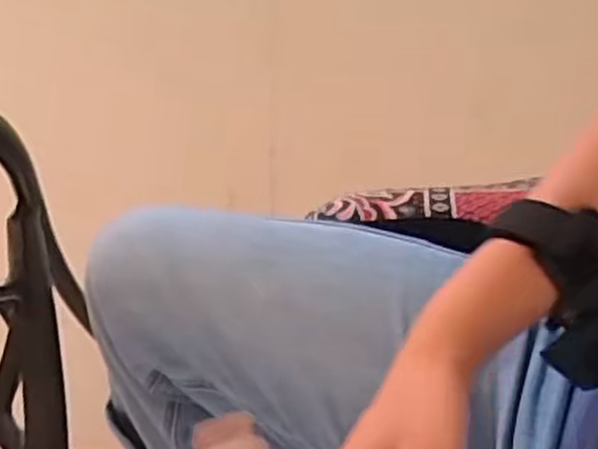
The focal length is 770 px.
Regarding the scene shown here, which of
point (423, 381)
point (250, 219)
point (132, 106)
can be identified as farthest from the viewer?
point (132, 106)

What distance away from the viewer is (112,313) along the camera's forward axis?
566mm

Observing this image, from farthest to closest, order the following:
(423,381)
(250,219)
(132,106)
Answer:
(132,106) > (250,219) > (423,381)

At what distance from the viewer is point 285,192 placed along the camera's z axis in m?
1.197

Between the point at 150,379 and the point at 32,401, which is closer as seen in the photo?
the point at 32,401

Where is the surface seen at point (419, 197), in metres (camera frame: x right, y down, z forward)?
(0.095, -0.021, 0.638)

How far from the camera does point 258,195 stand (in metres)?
1.200

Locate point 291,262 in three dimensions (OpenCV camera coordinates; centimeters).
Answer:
(-0.6, 2.6, 53.3)

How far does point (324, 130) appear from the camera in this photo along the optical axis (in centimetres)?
114.9

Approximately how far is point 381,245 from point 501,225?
17.4 cm

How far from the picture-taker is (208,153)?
1.172 metres

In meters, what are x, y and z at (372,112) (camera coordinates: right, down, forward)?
(0.101, -0.158, 1.139)

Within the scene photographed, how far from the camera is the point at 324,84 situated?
111.2 cm

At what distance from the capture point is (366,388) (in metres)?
0.501

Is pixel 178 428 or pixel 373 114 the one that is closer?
pixel 178 428

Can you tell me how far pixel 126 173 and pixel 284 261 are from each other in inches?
29.03

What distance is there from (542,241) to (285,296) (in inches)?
7.33

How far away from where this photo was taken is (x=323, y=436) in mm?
512

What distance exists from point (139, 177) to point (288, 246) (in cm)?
71.3

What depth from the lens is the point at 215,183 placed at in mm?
1196

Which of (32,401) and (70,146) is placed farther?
(70,146)

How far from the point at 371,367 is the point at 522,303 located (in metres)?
0.145

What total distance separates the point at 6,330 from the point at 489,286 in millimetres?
343
